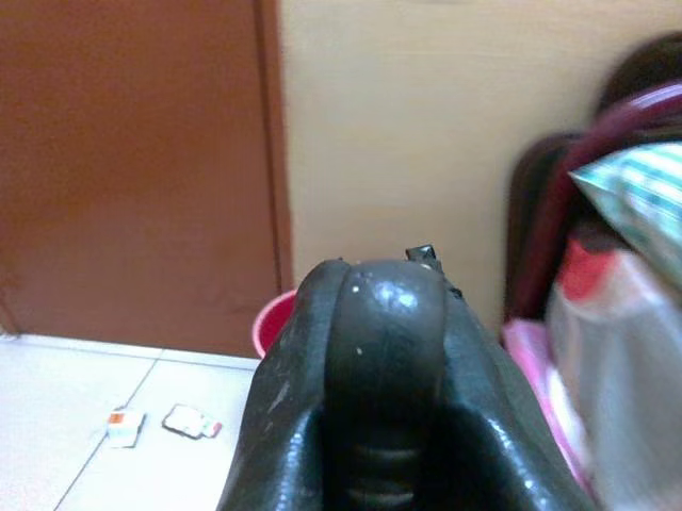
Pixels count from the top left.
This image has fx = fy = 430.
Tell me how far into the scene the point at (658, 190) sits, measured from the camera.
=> ~51.0 centimeters
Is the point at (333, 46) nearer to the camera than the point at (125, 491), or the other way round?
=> The point at (333, 46)
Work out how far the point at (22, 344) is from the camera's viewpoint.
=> ~118.3 centimeters
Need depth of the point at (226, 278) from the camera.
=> ~101.9 centimeters
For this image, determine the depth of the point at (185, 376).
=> ~110.5 centimeters
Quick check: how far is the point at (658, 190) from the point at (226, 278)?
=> ~82.9 centimeters
